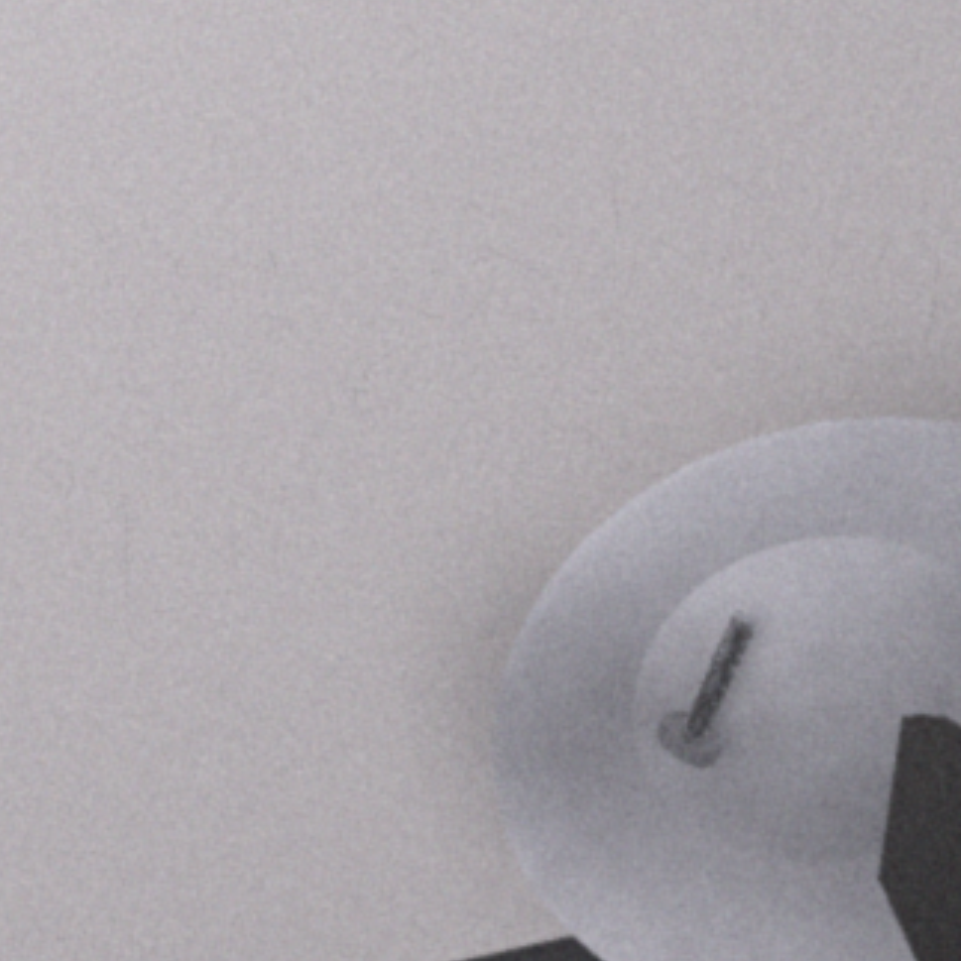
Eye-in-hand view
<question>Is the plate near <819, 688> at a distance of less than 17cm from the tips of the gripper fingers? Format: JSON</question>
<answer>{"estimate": false}</answer>
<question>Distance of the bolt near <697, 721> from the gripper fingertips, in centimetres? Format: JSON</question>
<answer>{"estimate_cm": 20.9}</answer>
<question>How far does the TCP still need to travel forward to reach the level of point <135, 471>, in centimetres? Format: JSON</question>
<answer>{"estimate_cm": 17.7}</answer>
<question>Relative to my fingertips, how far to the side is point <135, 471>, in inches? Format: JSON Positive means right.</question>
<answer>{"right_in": -1.7}</answer>
